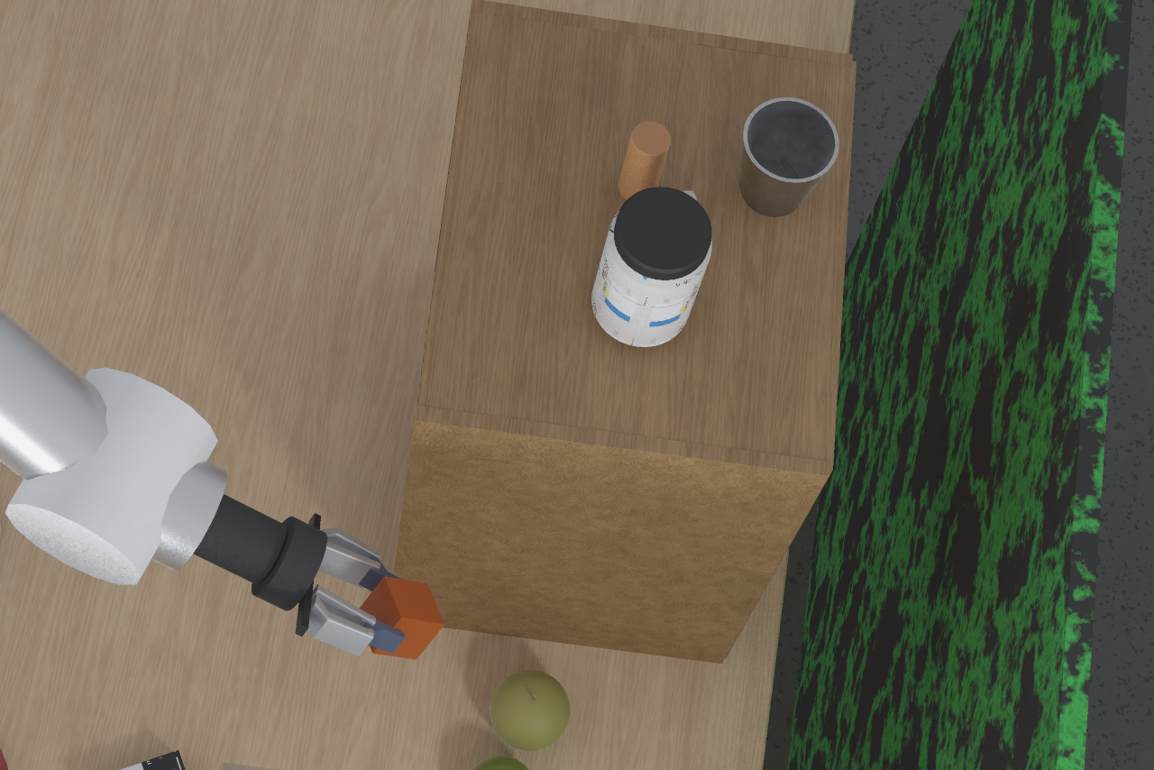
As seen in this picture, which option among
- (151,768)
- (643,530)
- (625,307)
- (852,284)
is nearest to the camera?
(625,307)

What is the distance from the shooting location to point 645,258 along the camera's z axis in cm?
171.5

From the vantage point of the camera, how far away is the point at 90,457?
1.685 metres

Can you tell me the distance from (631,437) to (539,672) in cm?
42.2

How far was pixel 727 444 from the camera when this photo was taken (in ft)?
5.913

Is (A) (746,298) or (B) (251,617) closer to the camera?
(A) (746,298)

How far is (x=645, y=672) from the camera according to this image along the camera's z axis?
7.261ft

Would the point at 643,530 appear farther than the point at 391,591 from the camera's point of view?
Yes

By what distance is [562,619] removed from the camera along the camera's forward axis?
215.6cm

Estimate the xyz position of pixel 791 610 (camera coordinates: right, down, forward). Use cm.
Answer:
(26.8, 28.3, 304.3)

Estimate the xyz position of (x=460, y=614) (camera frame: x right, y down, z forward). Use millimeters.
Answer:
(-104, 205, 2170)

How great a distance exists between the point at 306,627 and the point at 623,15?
0.973 meters

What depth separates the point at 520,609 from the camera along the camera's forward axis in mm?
2143

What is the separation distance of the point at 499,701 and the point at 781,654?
0.946m

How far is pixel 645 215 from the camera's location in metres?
1.729

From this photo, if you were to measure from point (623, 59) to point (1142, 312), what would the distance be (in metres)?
1.539

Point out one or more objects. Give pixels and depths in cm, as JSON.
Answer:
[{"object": "jar", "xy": [652, 267], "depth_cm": 171.3}, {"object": "cylinder", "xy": [644, 158], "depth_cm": 181.1}]

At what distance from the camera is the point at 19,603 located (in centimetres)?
217.2
